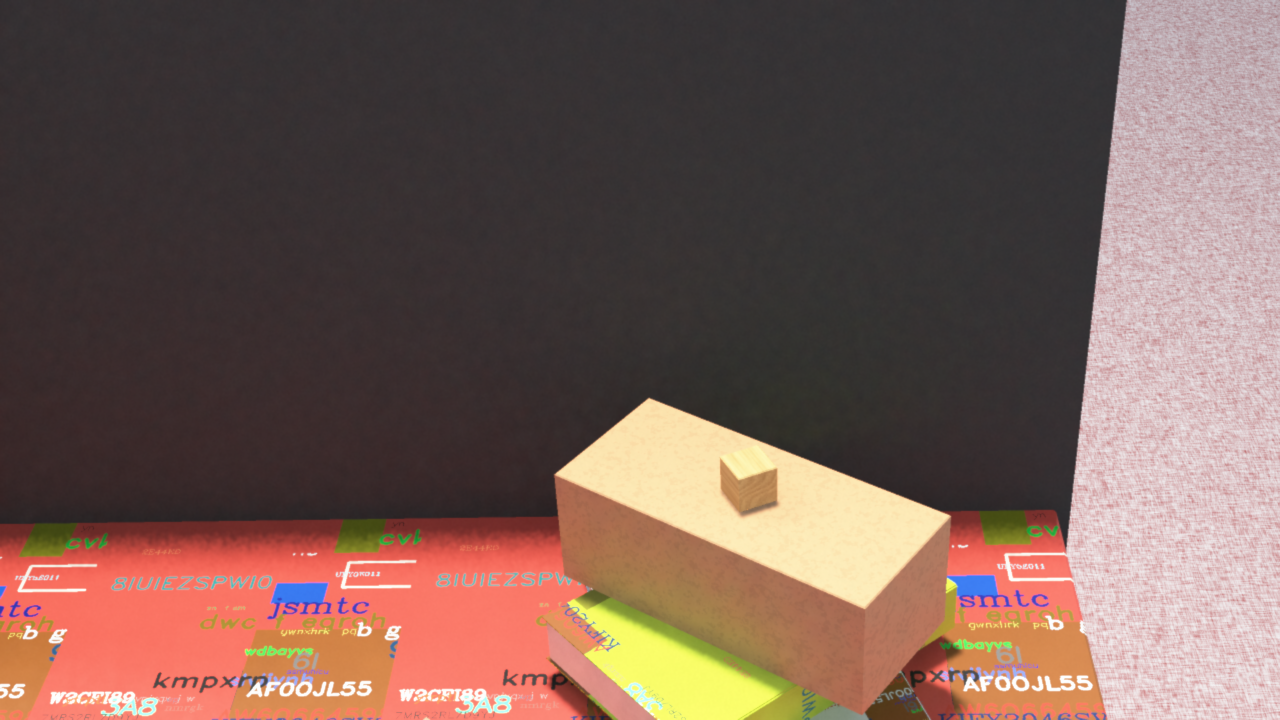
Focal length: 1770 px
Prompt: Does point x=617, y=446 sit beyond the 60 cm mark from the camera?
[A] Yes
[B] No
Response: [A] Yes

Prompt: What's the distance from my viewpoint to the box near x=762, y=570?
[A] 153 cm
[B] 102 cm
Response: [B] 102 cm

Prompt: Please give distance of point x=727, y=446 from point x=726, y=580.
[A] 6 cm
[B] 17 cm
[C] 30 cm
[D] 10 cm
Response: [D] 10 cm

Prompt: In this picture, how far from the camera is point x=726, y=580?
[A] 247 cm
[B] 104 cm
[C] 160 cm
Response: [B] 104 cm

